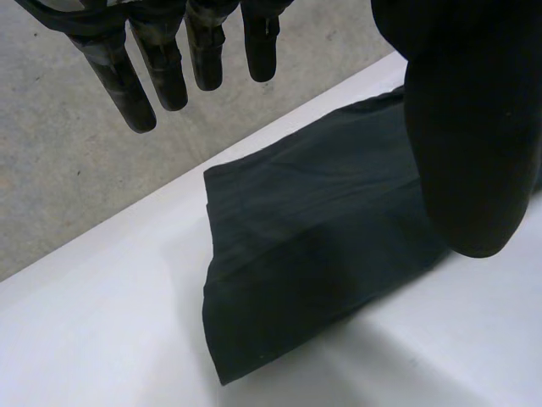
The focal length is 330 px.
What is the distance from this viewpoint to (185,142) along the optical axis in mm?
681

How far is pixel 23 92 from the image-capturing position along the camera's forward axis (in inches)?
21.28

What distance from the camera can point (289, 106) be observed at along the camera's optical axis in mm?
768

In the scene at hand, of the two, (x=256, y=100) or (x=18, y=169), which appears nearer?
(x=18, y=169)

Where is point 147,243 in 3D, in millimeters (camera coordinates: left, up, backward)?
(163, -49, -436)

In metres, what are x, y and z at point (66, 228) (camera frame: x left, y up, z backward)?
(0.382, -0.041, -0.615)

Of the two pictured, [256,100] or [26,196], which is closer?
[26,196]

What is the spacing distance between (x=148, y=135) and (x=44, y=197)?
21.3cm

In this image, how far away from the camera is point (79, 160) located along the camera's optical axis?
59.9 centimetres

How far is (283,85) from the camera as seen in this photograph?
0.750 metres

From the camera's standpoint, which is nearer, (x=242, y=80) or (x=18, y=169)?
(x=18, y=169)

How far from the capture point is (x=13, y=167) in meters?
0.557

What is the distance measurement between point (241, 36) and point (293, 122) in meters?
0.211

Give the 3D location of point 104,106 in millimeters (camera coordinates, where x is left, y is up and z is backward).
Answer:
(303, 181, -599)

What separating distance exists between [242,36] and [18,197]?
51.9cm

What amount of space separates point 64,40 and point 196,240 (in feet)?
1.451

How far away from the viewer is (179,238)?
0.404m

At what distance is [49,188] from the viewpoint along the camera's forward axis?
0.588 metres

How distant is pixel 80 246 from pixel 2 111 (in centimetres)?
24.9

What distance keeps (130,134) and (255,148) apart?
239 millimetres

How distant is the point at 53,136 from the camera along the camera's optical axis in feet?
1.881
